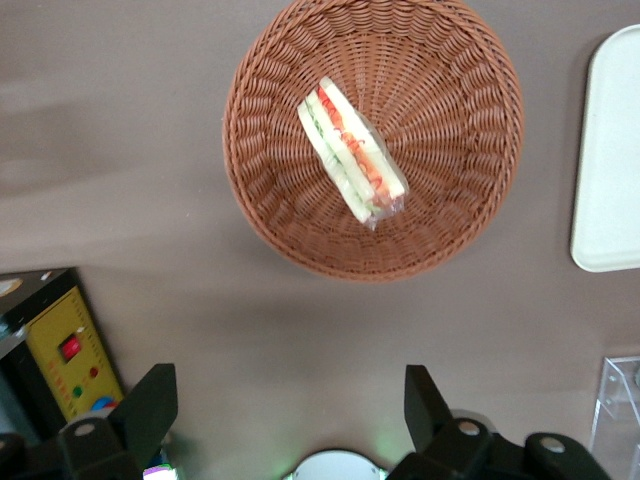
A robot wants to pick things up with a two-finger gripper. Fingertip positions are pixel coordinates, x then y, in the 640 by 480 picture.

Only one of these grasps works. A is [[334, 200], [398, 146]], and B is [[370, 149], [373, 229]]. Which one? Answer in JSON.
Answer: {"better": "A", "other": "slips"}

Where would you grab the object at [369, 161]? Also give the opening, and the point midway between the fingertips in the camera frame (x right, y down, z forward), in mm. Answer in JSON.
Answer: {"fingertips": [[321, 197], [400, 136]], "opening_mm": 89, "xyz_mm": [33, -69, 347]}

